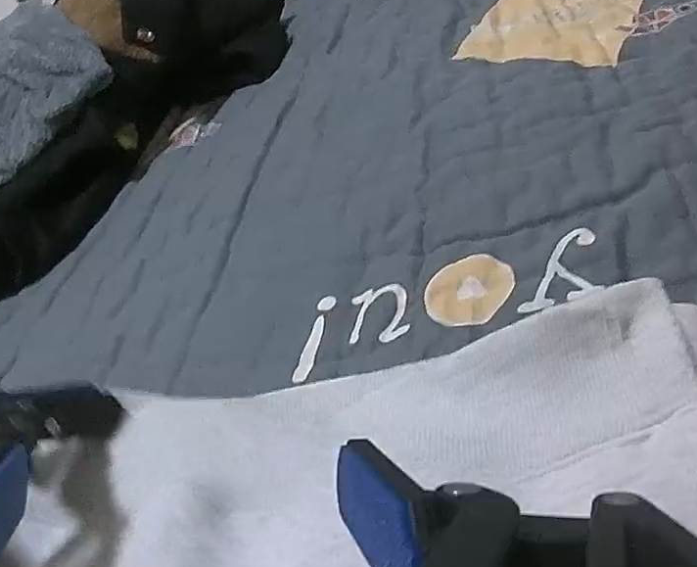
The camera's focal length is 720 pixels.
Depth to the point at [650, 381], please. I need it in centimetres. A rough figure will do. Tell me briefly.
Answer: That's 24 centimetres.
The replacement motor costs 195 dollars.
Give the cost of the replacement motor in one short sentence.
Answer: The replacement motor costs 195 dollars.
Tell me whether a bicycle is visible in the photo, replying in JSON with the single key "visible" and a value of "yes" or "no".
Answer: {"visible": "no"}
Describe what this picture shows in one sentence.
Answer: Black and blue gripper parts are in front of a white cloth lying on a dark grey quilted fabric with white lettering and yellow shapes, with some dark and fuzzy grey-blue items at the upper left.
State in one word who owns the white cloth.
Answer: Unknown
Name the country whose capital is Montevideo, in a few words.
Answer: It is Uruguay.
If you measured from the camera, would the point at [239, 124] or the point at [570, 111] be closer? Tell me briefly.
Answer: the point at [570, 111]
